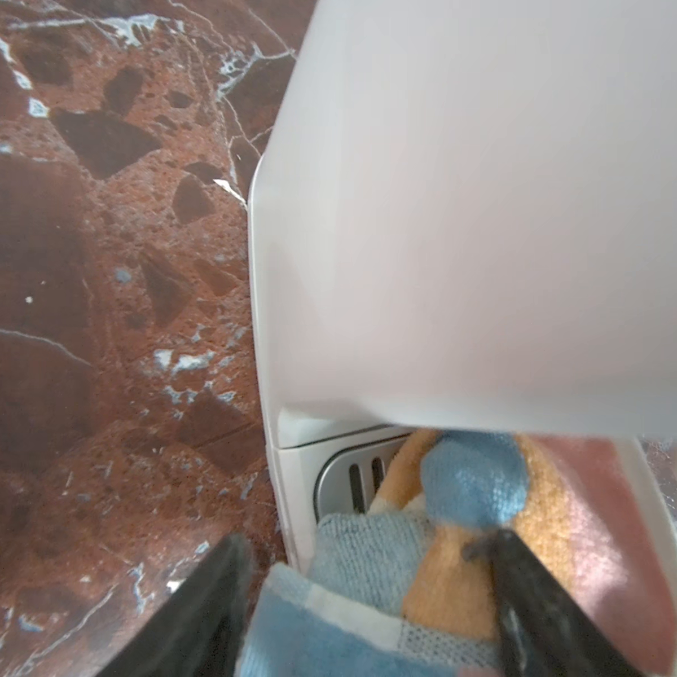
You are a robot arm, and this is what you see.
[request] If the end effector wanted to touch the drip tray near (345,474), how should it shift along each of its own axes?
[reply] left 0.4 inches, then down 1.1 inches, then forward 2.0 inches
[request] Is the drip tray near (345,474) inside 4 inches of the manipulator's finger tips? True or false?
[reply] true
